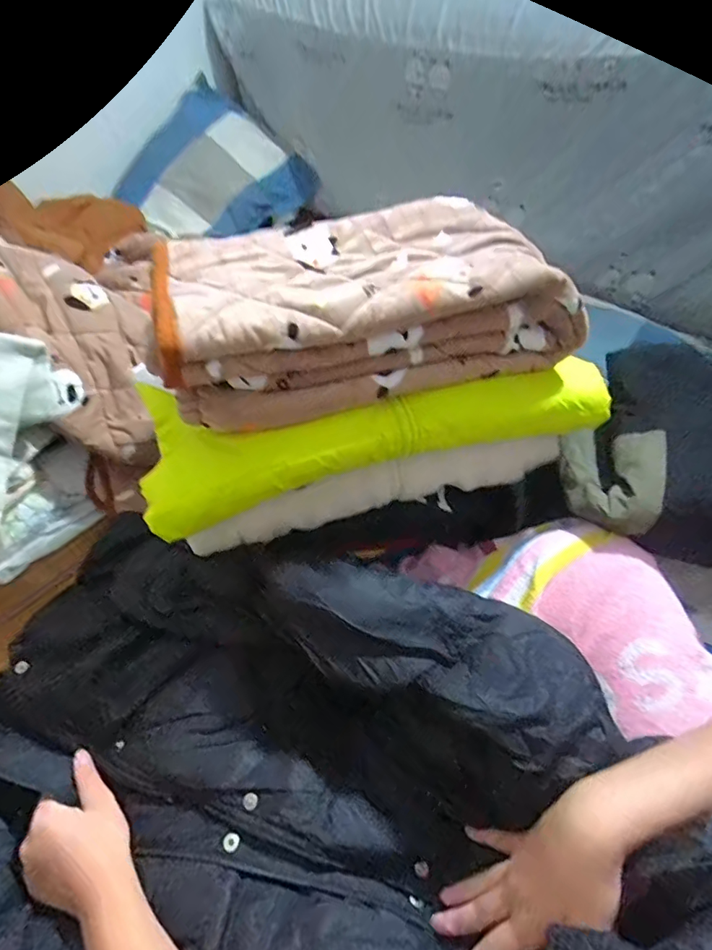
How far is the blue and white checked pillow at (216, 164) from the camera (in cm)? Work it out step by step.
Opposite edges: (180, 96), (311, 206)
Actual size ~ 44.5 cm
Size in pixels = sqrt((311 - 180)**2 + (206 - 96)**2) = 171 px
Focal length ~ 480 px
Depth = focal length * actual size / size in pixels = 480 * 44.5 / 171 = 124.9 cm
